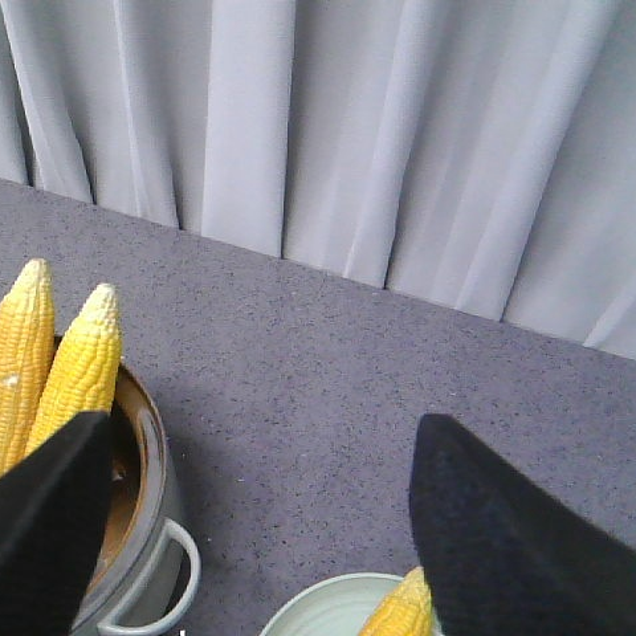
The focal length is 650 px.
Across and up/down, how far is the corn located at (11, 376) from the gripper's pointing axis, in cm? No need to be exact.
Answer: 17 to the left, 14 down
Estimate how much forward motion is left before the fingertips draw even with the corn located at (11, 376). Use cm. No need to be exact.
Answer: 30
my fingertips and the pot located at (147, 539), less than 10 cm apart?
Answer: No
